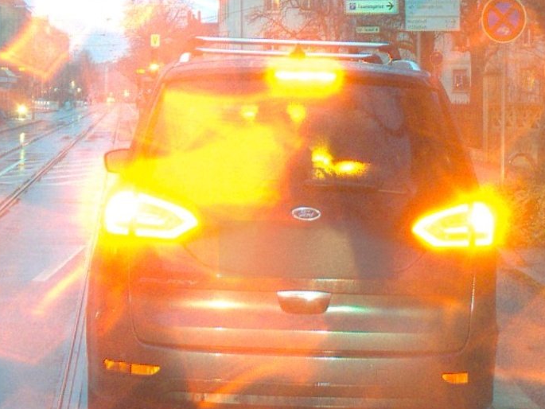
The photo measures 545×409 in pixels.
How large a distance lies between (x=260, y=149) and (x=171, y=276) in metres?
0.61

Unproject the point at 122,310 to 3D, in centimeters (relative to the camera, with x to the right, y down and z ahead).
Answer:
(-60, 41, 518)

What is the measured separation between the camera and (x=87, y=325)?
16.9ft

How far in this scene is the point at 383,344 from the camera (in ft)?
17.0

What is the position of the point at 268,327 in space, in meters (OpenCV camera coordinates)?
(-0.02, 0.46, 5.14)

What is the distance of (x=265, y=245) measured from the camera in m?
5.17

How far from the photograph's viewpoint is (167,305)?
526 centimetres

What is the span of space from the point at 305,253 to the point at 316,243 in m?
0.06

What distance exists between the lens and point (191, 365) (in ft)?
17.1

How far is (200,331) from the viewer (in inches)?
207

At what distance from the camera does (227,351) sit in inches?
204

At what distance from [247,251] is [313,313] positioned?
13.8 inches

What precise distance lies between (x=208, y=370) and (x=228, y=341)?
187 millimetres

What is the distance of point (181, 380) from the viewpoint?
17.1ft

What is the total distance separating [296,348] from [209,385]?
1.21 feet

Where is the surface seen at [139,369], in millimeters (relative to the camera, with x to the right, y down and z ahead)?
(-510, 599, 4958)

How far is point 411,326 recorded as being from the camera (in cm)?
524

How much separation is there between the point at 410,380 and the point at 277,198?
0.87 m
